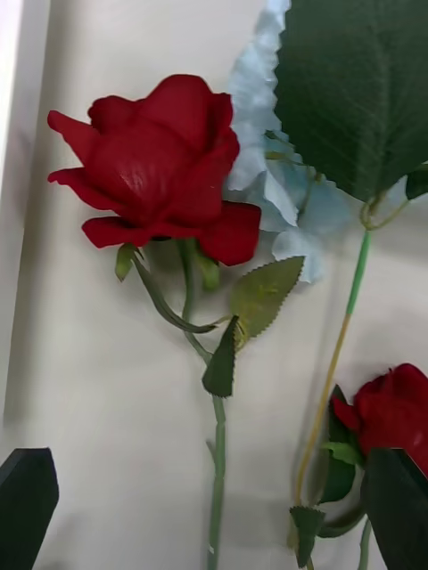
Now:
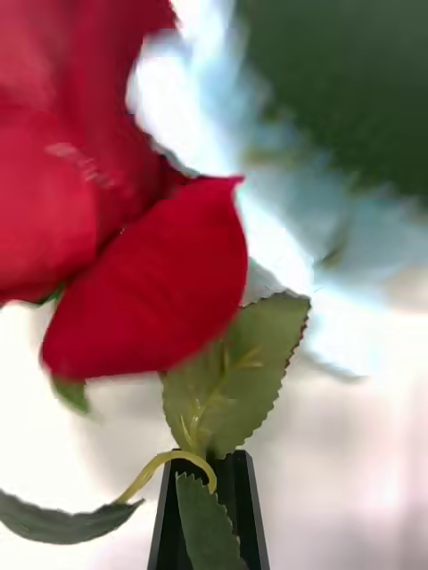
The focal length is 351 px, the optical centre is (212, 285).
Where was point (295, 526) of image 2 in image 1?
[250, 375]
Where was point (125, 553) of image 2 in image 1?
[144, 379]
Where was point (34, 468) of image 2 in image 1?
[93, 317]
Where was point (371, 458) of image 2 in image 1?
[300, 340]
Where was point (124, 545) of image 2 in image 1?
[144, 374]
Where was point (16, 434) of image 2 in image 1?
[85, 293]
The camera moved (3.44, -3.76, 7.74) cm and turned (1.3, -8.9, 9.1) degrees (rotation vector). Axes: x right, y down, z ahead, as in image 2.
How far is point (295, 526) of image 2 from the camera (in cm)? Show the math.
Same point in image 1: (250, 375)
Lens distortion: too large to triangulate
Estimated depth: about 13.1 cm
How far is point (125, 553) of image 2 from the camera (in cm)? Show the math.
Same point in image 1: (144, 379)
Lens distortion: too large to triangulate
Estimated depth: about 13.0 cm
